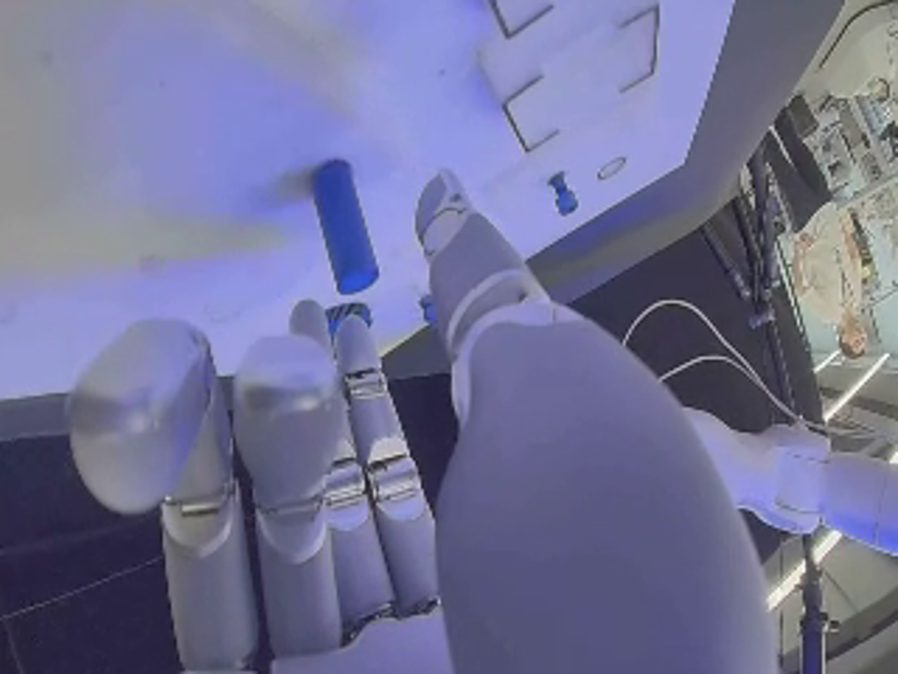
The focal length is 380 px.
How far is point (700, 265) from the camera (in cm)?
66.6
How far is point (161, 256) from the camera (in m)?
0.123
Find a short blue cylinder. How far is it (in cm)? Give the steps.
Location: (338, 197)
Edge pixels: (327, 164), (360, 289)
Span in pixels = √((360 − 327)² + (289 − 164)²) = 129 px
Real span ≈ 4.4 cm
Distance = focal length × real span / span in pixels = 380 × 4.4 / 129 = 13.0 cm
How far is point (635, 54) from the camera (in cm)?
12.3
